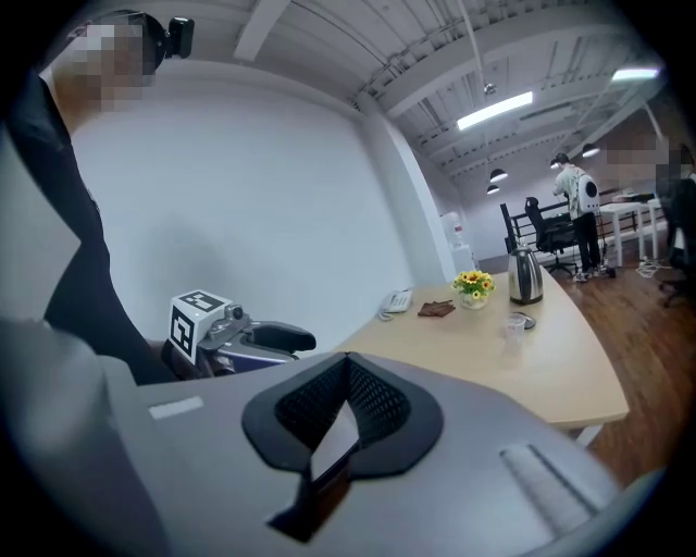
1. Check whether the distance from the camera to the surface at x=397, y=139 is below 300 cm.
yes
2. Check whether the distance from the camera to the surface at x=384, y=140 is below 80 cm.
no
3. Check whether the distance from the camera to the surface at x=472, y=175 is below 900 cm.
yes
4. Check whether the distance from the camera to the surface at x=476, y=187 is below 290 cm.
no
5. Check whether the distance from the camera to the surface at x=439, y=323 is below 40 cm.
no
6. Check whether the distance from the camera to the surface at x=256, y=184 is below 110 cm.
yes
